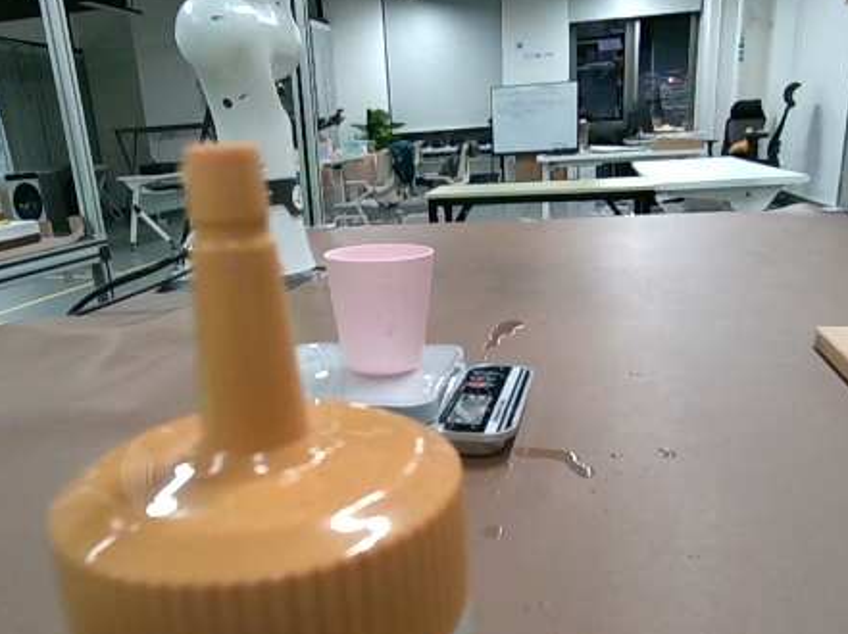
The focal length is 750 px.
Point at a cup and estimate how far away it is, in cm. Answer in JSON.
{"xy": [381, 279], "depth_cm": 48.8}
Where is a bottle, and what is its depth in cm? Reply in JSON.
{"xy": [262, 554], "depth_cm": 7.0}
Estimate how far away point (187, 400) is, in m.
0.617
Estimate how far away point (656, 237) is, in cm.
131.5
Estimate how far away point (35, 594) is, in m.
0.354
